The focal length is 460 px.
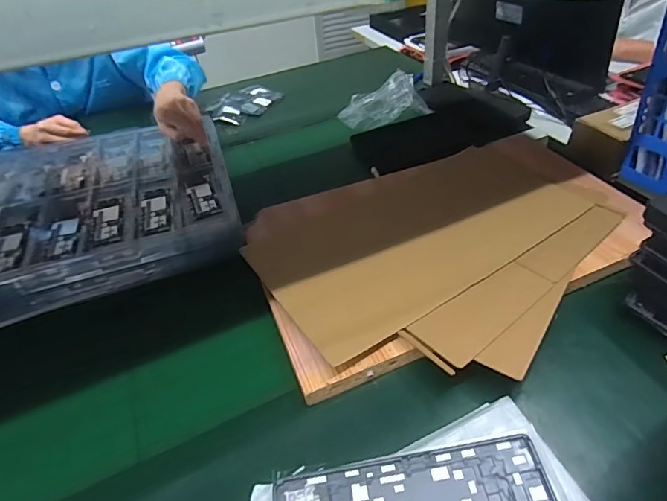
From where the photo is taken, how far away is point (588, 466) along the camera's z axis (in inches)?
18.76

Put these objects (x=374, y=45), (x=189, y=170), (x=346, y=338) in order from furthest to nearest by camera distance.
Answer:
(x=374, y=45)
(x=189, y=170)
(x=346, y=338)

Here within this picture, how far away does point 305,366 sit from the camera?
0.553 metres

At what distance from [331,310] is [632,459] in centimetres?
35.8

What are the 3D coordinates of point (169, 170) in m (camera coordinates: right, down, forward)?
(-0.296, -0.151, 0.856)

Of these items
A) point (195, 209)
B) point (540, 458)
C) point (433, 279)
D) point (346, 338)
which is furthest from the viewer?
point (195, 209)

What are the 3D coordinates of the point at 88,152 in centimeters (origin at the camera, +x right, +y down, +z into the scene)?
(-47.4, -19.6, 92.1)

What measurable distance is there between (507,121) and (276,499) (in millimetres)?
911

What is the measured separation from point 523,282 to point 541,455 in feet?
0.717

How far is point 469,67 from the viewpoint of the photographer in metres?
1.210

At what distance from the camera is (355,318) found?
0.575 meters

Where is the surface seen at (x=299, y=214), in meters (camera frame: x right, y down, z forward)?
(-0.055, -0.064, 0.783)

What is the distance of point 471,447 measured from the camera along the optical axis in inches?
18.68

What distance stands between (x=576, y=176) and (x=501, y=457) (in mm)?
532

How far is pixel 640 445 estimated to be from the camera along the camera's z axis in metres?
0.479

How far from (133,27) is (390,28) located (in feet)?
4.876

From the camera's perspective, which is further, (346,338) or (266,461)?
(346,338)

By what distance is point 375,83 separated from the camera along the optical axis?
1.226m

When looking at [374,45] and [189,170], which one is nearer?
[189,170]

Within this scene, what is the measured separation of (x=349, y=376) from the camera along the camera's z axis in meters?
0.542

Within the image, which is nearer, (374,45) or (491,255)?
(491,255)

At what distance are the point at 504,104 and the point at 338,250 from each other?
0.577 m

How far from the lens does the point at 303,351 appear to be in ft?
1.862
